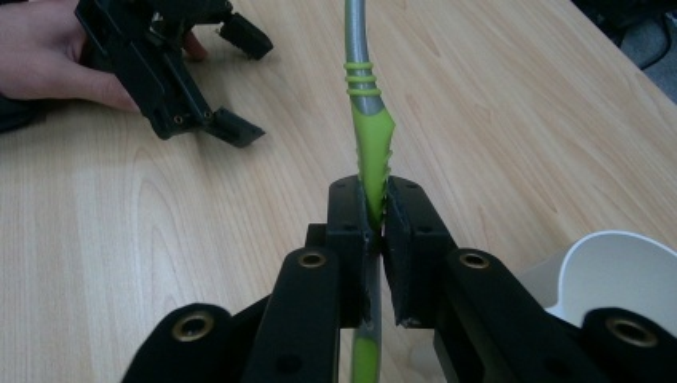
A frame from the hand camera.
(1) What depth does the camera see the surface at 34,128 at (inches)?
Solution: The surface at 34,128 sits about 10.4in away.
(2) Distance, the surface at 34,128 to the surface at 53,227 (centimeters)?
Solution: It comes to 9.0cm.
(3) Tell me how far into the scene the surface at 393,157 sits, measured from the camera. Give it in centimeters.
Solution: Estimated at 28.0cm.
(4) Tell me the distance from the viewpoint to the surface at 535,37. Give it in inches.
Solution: 14.3in or so.
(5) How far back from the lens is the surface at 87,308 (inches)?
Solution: Close to 8.3in.
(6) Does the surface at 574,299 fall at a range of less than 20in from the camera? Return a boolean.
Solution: True
